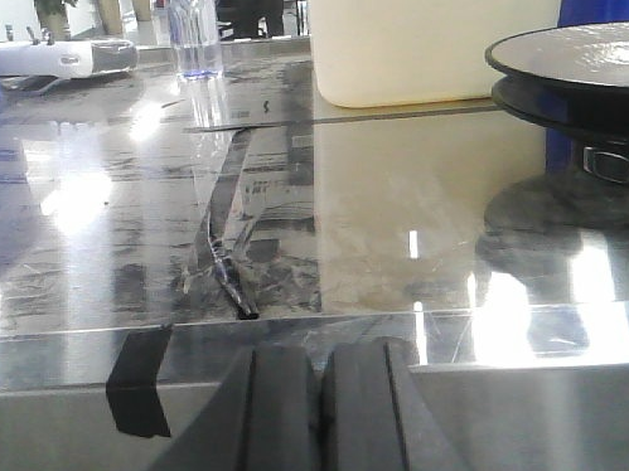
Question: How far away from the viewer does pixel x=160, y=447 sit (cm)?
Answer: 21.6

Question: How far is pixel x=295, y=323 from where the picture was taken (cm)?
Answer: 23.9

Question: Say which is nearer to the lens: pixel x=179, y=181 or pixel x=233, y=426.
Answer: pixel x=233, y=426

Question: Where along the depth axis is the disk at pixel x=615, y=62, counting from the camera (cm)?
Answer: 43.5

